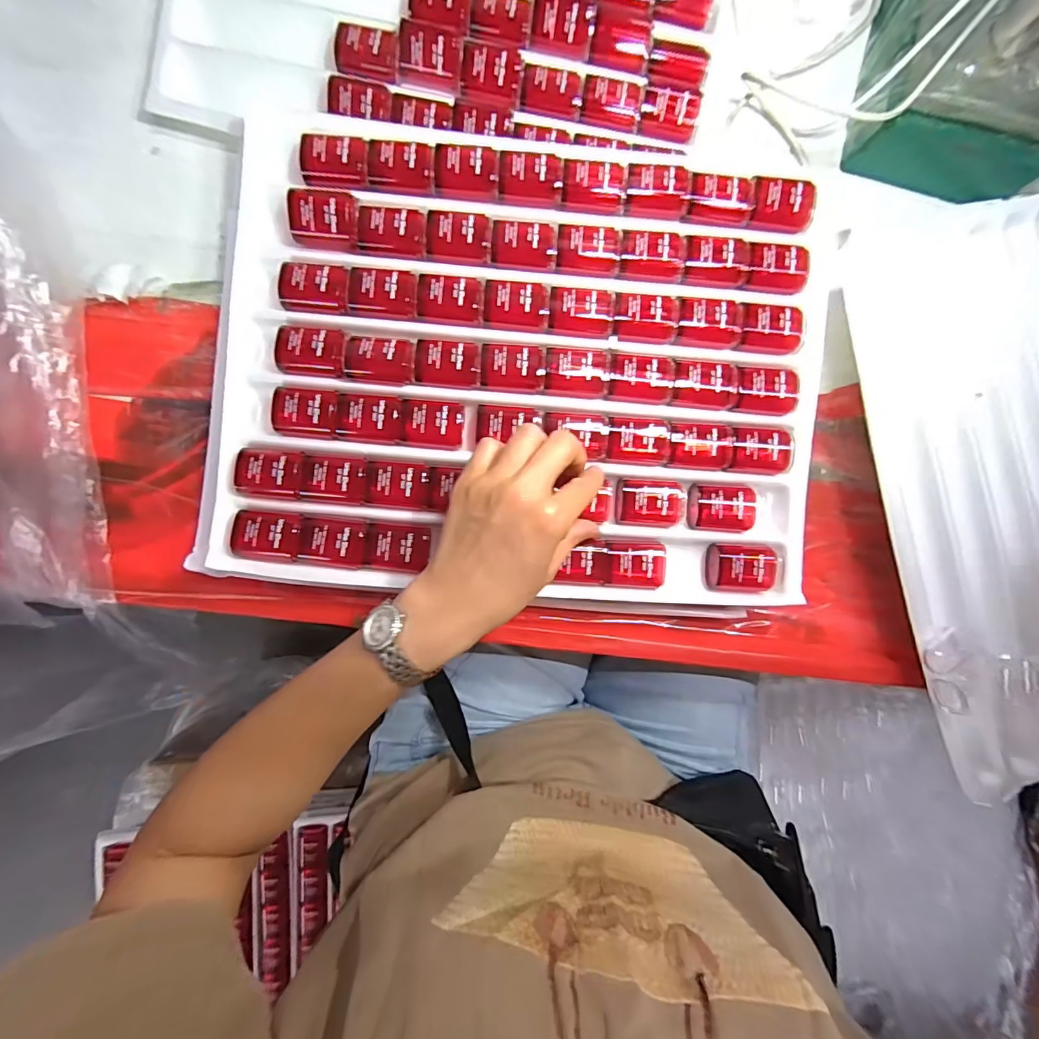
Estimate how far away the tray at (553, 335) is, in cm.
30.5
